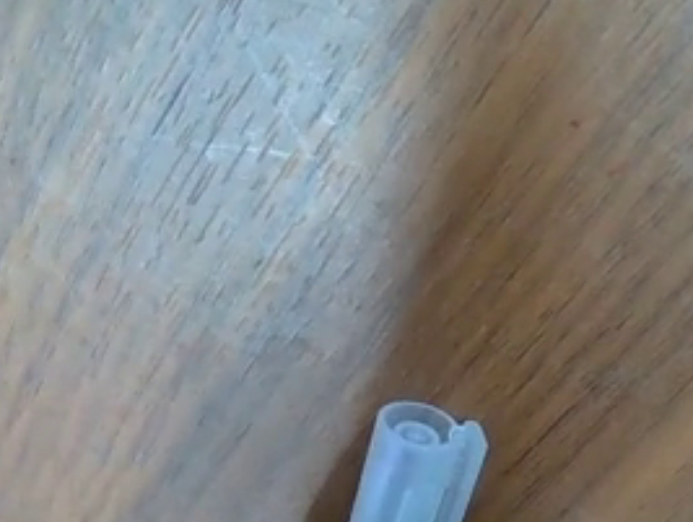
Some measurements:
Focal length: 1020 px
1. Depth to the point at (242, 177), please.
12.9 cm
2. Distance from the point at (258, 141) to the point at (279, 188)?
0.6 cm
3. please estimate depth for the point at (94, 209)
13.5 cm
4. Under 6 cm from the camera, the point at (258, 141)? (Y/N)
N
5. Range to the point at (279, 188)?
12.8 cm
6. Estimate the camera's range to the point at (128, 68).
12.7 cm
